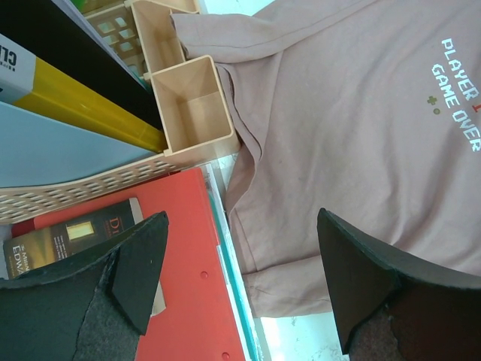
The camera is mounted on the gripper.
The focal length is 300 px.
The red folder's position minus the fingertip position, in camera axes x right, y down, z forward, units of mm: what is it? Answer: (-53, 142, 167)
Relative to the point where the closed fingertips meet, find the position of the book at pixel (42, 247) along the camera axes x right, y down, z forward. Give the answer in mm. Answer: (-244, 62, 205)
